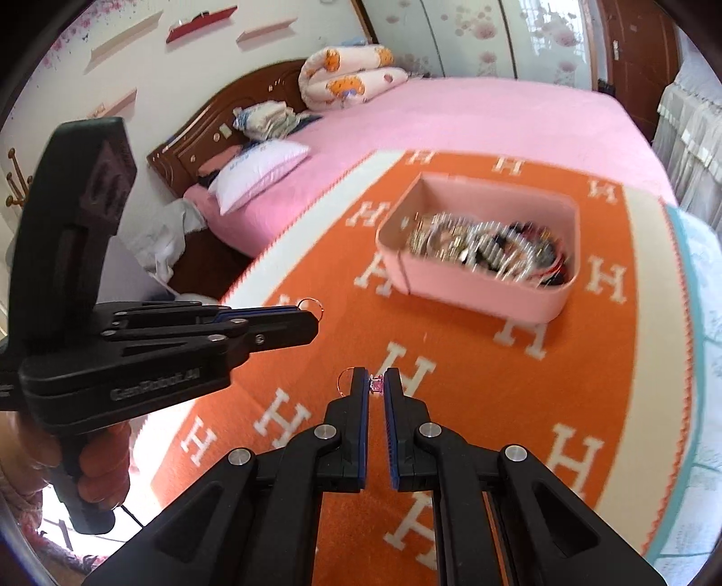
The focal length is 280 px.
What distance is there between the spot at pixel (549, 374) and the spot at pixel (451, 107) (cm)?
approximately 120.5 centimetres
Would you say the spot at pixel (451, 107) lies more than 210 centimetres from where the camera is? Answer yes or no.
no
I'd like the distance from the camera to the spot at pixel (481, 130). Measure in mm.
approximately 721 millimetres
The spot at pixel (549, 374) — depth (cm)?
approximately 17.4 centimetres
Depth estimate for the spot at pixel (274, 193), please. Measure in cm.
approximately 82.2 centimetres
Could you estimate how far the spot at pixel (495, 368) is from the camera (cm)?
approximately 19.2 centimetres
